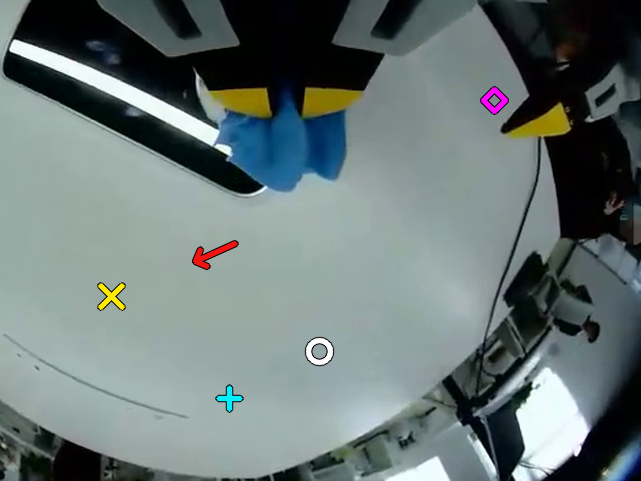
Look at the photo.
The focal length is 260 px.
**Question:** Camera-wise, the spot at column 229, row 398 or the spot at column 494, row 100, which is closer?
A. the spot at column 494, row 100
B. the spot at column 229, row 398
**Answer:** A

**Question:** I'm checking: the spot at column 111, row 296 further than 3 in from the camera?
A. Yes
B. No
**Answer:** A

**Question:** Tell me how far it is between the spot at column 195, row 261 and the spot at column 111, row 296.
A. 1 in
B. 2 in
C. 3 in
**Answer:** C

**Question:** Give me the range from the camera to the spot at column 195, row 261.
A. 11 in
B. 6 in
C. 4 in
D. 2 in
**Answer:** B

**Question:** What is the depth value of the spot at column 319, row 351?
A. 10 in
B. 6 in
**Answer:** A

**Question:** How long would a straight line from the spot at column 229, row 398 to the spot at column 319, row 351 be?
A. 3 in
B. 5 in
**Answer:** B

